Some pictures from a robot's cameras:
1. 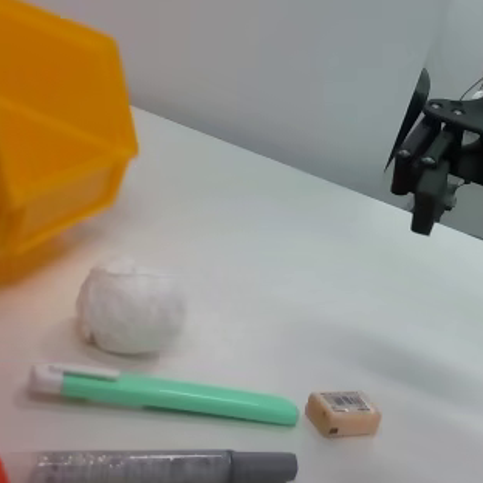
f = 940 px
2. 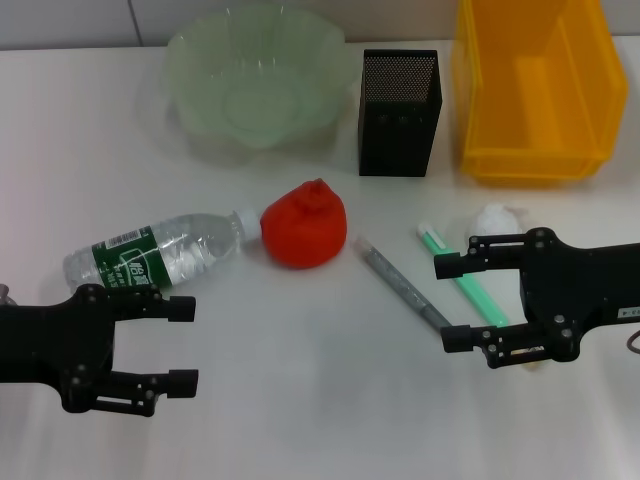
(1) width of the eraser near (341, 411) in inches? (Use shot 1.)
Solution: 1 inch
